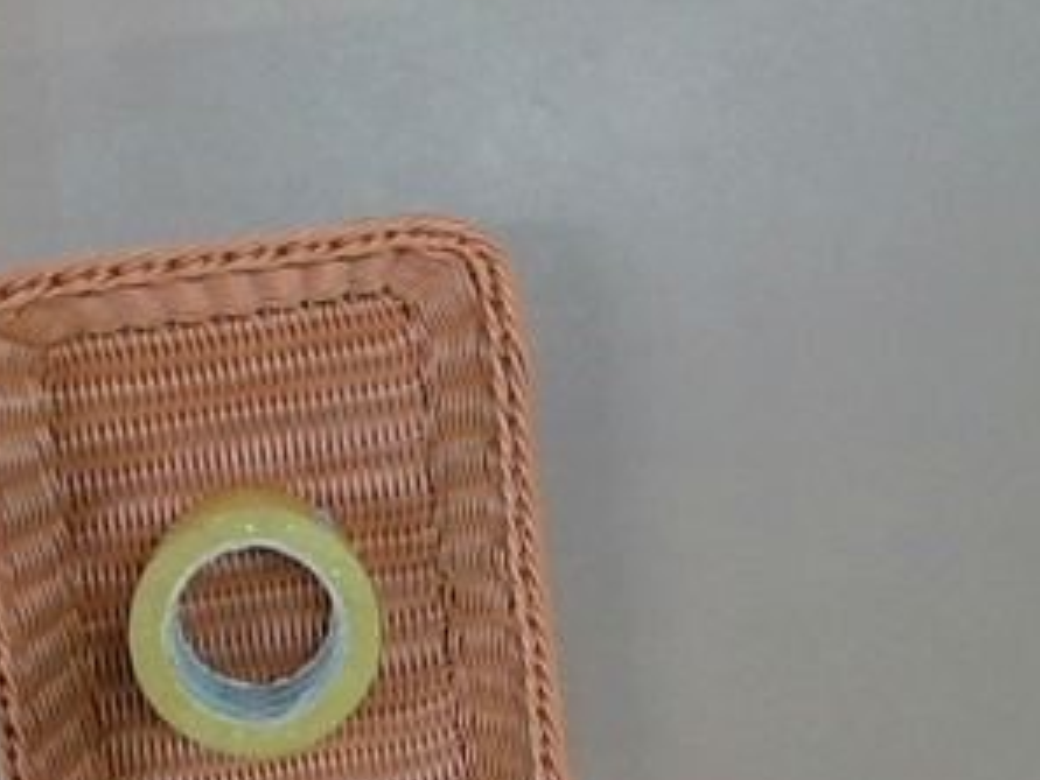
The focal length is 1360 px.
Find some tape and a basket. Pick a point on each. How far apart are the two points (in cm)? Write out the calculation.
Tape: pixel (246, 718), depth ≈ 60.3 cm
Basket: pixel (337, 369), depth ≈ 61.4 cm
Gap in the image plane ≈ 16.1 cm
Depth gap = 61.4 - 60.3 = 1.1 cm
Straight-line distance = √(gap in the image plane² + depth gap²) = √(16.1² + 1.1²) = 16.1 cm
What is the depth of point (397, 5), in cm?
59.8
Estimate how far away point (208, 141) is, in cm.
60.2
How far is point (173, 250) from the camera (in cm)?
55.2
